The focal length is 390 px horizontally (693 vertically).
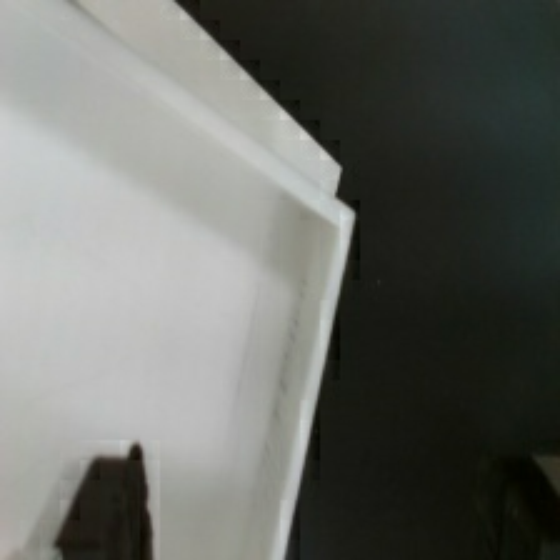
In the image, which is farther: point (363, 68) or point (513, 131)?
point (513, 131)

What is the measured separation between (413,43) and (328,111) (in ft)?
0.21

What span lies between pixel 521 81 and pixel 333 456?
0.20 m

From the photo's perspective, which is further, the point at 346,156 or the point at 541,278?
the point at 541,278

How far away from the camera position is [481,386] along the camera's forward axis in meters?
0.29

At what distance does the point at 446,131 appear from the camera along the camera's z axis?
26.7 cm

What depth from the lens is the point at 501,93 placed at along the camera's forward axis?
0.913 ft

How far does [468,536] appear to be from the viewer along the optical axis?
0.999ft

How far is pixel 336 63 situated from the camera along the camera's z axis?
240 millimetres

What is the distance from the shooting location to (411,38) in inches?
9.97

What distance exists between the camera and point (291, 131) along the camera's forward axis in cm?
20.6

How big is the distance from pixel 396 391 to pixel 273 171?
19.0cm

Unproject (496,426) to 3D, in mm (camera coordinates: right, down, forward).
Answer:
(162, 65, 303)

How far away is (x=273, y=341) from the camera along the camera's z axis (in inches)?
5.59

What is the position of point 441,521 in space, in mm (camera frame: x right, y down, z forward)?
(117, 103, 296)

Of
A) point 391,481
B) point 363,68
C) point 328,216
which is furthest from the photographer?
point 391,481

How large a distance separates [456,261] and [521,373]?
83 millimetres

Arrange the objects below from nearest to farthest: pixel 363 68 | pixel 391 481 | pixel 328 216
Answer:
pixel 328 216, pixel 363 68, pixel 391 481

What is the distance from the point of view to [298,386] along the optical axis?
0.13m

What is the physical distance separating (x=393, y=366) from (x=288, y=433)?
16.1cm

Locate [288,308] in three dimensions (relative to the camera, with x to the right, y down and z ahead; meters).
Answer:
(0.002, 0.007, 0.141)

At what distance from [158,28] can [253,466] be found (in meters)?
0.12

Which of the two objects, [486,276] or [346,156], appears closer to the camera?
[346,156]
